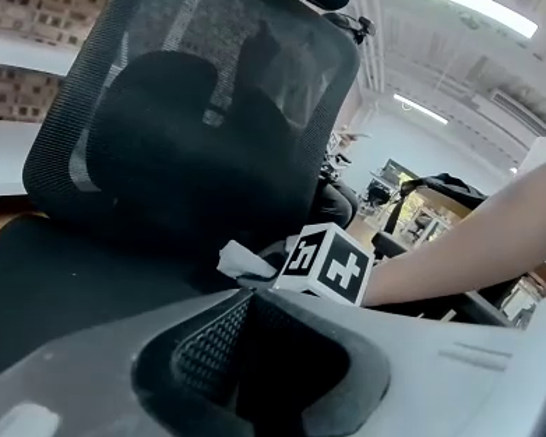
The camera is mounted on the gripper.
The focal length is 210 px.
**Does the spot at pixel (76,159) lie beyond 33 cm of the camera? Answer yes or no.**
No.

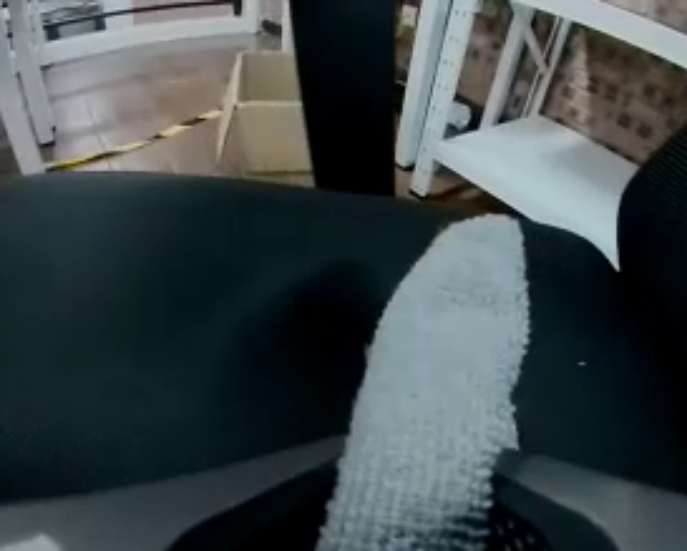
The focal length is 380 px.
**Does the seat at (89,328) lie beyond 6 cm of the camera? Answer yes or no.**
Yes.

